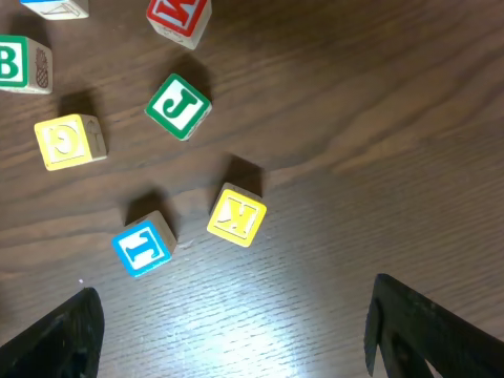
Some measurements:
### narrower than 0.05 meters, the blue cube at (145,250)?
yes

